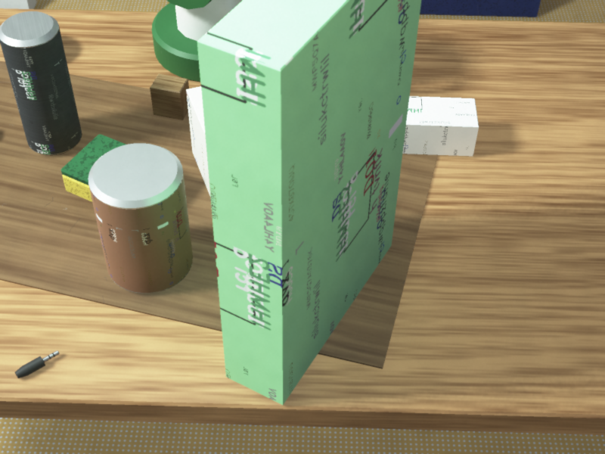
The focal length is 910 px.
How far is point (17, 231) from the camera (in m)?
0.820
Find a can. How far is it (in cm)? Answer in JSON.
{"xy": [142, 216], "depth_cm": 70.1}
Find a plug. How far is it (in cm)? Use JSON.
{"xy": [34, 365], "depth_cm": 71.3}
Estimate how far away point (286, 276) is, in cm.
59.6
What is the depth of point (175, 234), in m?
0.736
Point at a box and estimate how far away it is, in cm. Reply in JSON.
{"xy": [301, 169], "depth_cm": 54.7}
